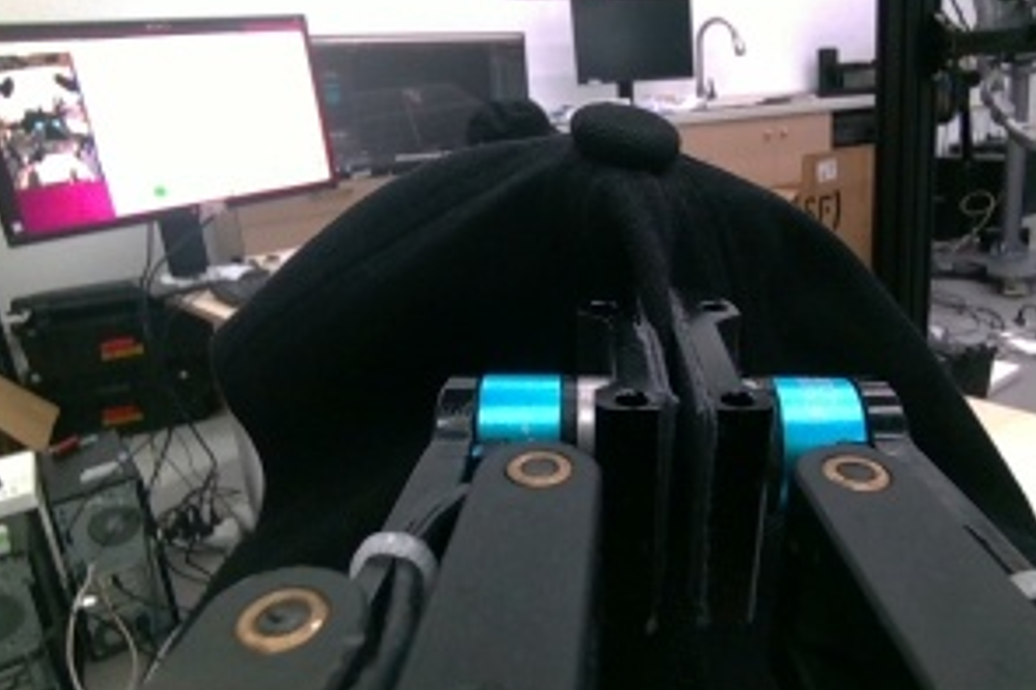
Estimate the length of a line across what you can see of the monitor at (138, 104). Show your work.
Actual span ≈ 34.3 cm
Endpoints: (123, 24), (159, 213)
Apparent span = √((159 − 123)² + (213 − 24)²) = 192 px
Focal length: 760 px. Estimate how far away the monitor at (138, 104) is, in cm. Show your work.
Distance = focal length × actual span / apparent span = 760 × 34.3 / 192 = 135.8 cm
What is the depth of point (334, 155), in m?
1.745
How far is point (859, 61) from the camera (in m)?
4.046
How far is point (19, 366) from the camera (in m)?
2.305
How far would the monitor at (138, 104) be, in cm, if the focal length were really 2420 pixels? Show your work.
Distance = focal length × actual span / apparent span = 2420 × 34.3 / 192 = 432.3 cm
